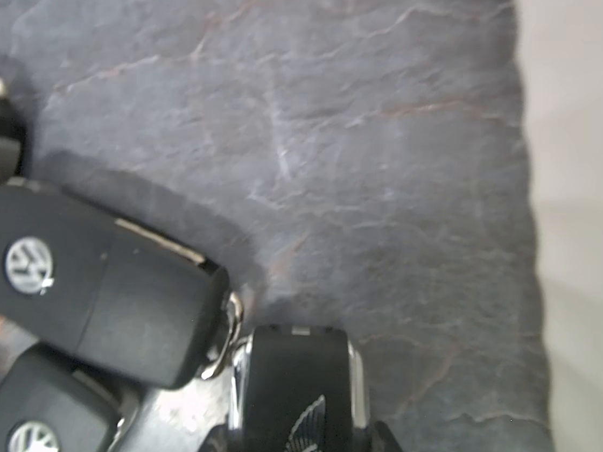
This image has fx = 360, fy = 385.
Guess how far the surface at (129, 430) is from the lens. 10.3 cm
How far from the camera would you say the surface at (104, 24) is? 9.8 cm
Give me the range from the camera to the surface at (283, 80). 9.5 cm
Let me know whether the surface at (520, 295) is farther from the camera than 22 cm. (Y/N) N
